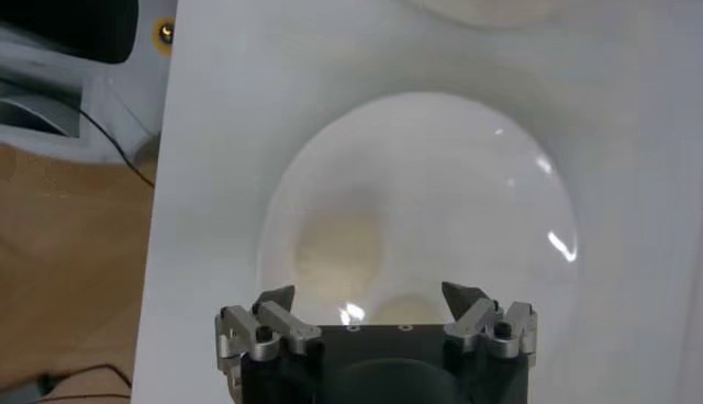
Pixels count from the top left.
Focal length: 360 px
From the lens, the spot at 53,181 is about 100.1 cm away.
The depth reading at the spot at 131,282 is 104.7 cm.
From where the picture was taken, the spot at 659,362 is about 41.0 cm away.
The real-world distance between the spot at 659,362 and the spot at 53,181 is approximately 135.4 cm.
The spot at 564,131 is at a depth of 37.6 cm.
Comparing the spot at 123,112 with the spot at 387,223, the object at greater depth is the spot at 123,112.
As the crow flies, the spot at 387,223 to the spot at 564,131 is 21.3 cm.
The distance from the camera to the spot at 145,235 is 104.8 cm.
